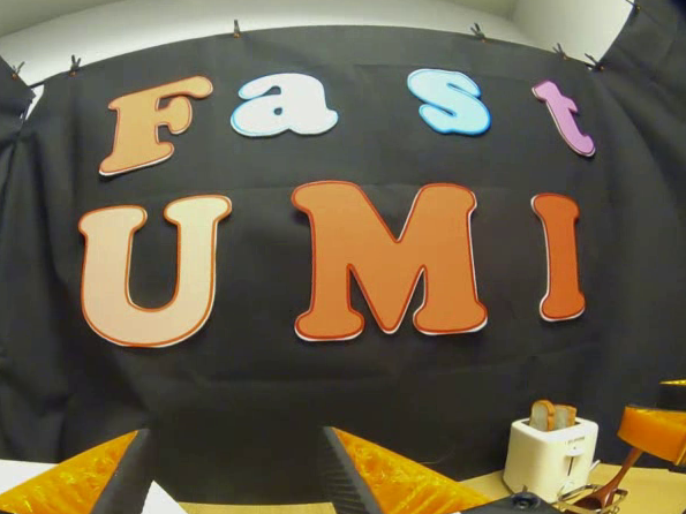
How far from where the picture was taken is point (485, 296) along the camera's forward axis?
0.59 m

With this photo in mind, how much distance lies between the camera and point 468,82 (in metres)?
0.73

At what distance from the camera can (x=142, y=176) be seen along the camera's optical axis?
0.56 m

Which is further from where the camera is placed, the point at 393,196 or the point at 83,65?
the point at 83,65

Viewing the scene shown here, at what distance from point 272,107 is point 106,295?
483mm

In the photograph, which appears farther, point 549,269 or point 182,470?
point 549,269

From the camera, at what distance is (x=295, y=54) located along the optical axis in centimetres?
69.9

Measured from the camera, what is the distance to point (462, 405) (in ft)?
1.77

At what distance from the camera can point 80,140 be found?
22.54 inches

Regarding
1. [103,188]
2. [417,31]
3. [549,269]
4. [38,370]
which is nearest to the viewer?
[38,370]

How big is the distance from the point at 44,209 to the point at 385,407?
0.73 metres

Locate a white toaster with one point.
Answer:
(551, 455)

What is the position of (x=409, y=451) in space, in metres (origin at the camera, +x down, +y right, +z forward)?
(0.343, 0.131, 0.517)

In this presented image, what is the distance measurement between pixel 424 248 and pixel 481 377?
0.26 m

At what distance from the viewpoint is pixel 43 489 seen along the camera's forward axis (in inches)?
2.24

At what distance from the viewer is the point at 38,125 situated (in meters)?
0.58

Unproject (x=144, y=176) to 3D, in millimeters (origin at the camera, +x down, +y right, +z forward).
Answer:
(-167, -336, 563)

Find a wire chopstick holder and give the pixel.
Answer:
(597, 504)

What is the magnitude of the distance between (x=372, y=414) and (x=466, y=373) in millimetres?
168
